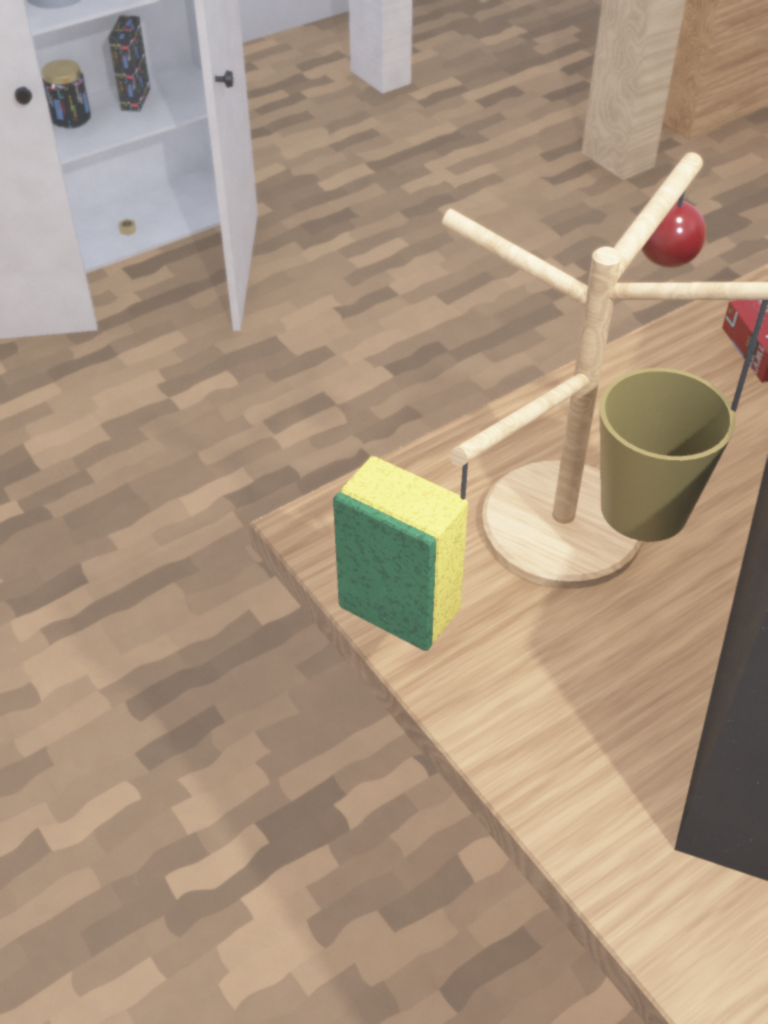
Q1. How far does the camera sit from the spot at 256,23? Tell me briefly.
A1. Somewhere near 305.8 centimeters.

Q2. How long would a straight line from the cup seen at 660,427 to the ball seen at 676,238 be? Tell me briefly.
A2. roughly 12.4 centimeters

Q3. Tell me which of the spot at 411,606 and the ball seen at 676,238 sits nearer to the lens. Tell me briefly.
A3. That would be the spot at 411,606.

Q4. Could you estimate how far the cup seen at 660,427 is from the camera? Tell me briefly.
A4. Somewhere near 73.0 centimeters.

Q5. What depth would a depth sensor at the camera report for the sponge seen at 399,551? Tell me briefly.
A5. Roughly 61.0 centimeters from the viewpoint.

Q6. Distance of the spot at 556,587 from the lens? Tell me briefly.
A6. Close to 79.2 centimeters.

